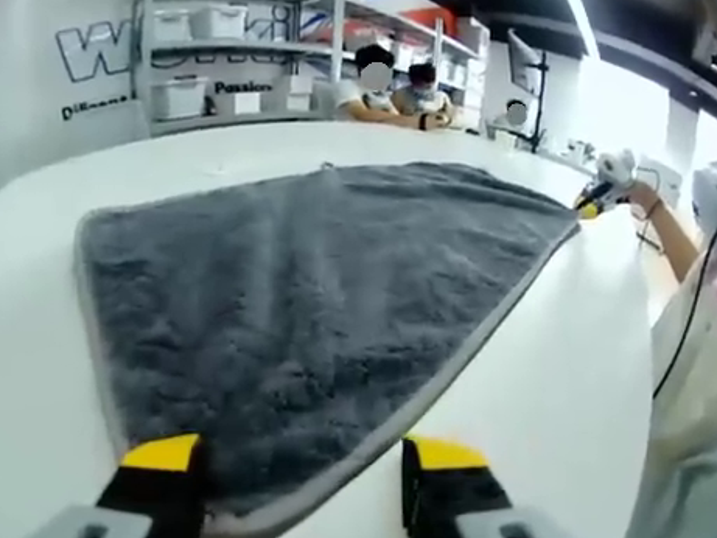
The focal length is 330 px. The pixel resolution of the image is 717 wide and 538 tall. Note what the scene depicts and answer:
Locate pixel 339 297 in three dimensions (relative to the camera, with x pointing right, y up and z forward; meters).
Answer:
(-0.011, -0.017, 0.197)

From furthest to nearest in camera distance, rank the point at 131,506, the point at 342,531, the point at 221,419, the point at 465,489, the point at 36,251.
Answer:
1. the point at 36,251
2. the point at 221,419
3. the point at 342,531
4. the point at 465,489
5. the point at 131,506

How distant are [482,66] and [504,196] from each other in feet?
17.103

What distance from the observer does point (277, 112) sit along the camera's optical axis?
222.5cm

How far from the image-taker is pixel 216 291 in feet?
0.608

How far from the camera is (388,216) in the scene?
0.324 meters

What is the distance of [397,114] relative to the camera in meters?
1.538

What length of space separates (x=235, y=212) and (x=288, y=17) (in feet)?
11.062

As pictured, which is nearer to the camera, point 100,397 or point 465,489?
point 465,489

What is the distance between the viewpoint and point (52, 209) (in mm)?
320

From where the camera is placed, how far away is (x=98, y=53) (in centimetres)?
145.3

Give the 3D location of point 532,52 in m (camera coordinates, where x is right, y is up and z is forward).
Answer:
(1.255, 1.498, 1.653)

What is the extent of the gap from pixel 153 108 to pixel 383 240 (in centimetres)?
229.3

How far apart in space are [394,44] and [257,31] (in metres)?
1.421

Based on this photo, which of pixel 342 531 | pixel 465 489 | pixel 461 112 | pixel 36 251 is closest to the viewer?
pixel 465 489

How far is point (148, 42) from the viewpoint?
1323 mm

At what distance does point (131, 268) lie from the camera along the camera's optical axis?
19.6 centimetres

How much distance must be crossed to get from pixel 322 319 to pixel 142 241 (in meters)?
0.172

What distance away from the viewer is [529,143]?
1.942 m

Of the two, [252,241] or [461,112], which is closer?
[252,241]

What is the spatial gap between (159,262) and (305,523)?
19.7 cm

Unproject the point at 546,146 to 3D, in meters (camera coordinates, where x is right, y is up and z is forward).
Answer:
(2.222, 1.428, 3.166)

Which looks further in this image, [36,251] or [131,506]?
[36,251]
